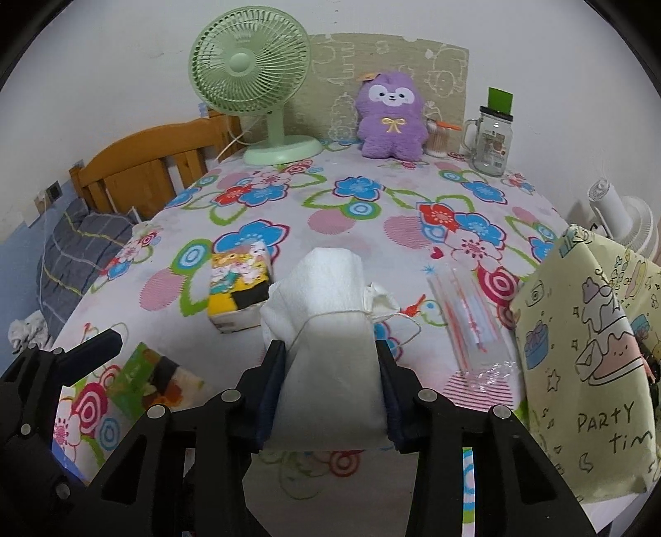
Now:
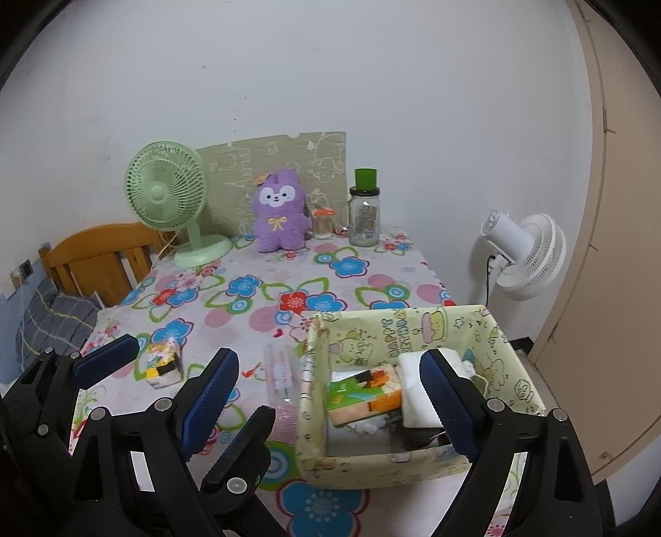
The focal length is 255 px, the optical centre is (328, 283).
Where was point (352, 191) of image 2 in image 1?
[484, 108]
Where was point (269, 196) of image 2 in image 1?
[382, 94]
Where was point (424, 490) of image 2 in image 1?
out of view
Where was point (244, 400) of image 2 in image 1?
[414, 359]
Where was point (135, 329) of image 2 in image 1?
[186, 235]
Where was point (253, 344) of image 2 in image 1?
[403, 264]
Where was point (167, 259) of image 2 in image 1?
[232, 159]
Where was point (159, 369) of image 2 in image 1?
[237, 296]
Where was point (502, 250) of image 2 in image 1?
[606, 222]
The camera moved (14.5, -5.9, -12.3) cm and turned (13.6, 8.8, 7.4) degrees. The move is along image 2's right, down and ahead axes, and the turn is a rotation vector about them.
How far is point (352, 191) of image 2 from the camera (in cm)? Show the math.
Same point in image 1: (484, 108)
Lens distortion: too large to triangulate
Estimated depth ≈ 56.5 cm
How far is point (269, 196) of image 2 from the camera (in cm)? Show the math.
Same point in image 1: (382, 94)
Lens distortion: too large to triangulate
Estimated depth ≈ 60.3 cm
